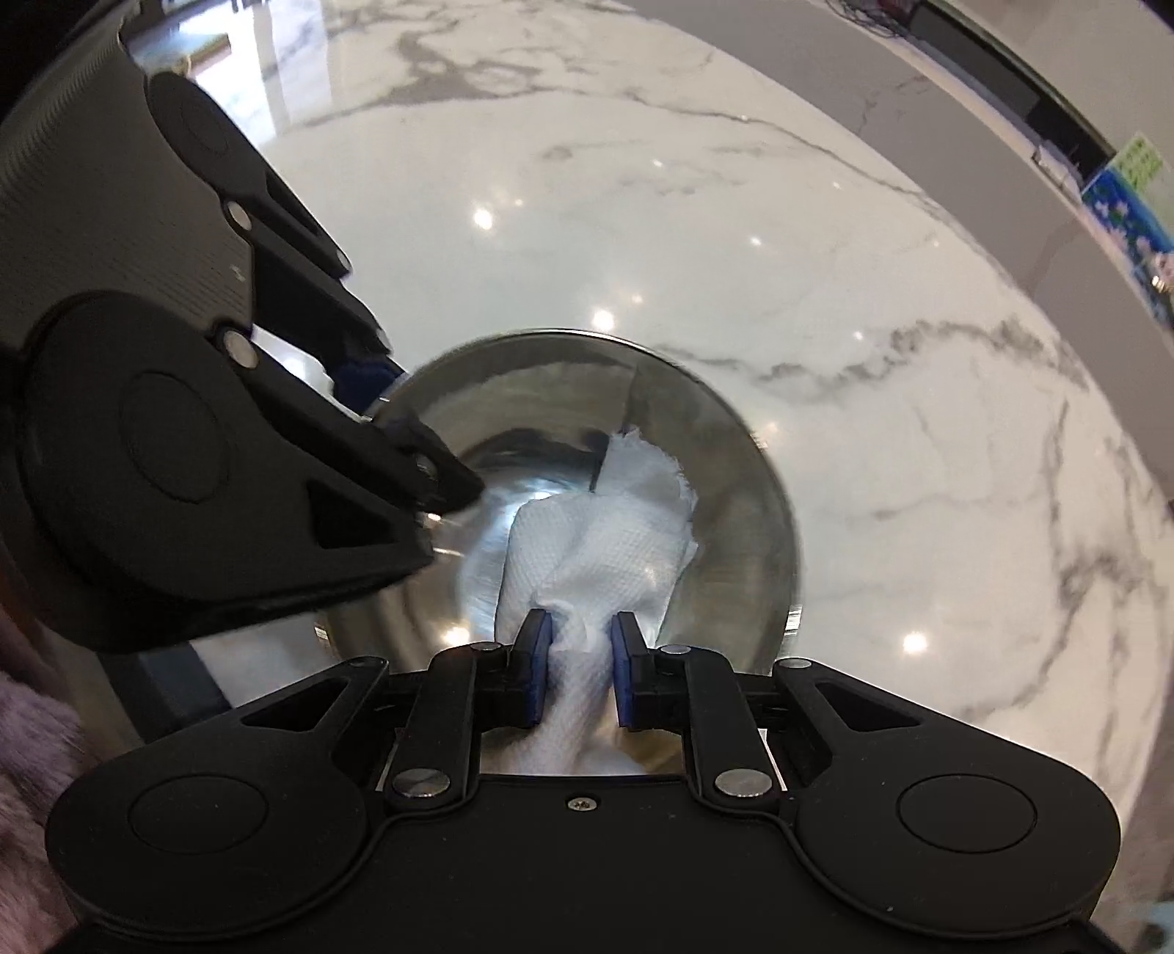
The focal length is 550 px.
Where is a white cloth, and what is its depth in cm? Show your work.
Position in the image: (585, 558)
Edge pixels: (501, 589), (663, 617)
Span in pixels = sqrt((663 - 501)^2 + (617 - 589)^2) = 164 px
Real span: about 4.4 cm
Distance = focal length * real span / span in pixels = 550 * 4.4 / 164 = 14.8 cm
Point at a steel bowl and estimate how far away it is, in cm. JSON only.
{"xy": [532, 405], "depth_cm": 14.9}
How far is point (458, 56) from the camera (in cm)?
31.9
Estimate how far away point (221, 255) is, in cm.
7.5
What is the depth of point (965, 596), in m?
0.23
